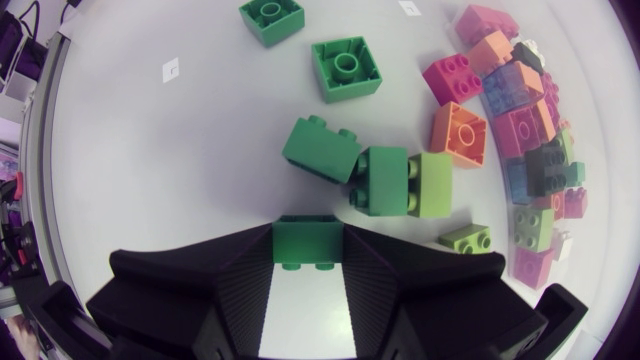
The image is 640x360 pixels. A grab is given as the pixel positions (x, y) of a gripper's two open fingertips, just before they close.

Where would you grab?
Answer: [[351, 231], [375, 131]]

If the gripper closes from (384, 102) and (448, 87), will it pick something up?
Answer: No

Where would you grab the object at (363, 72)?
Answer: [[299, 85], [382, 68]]

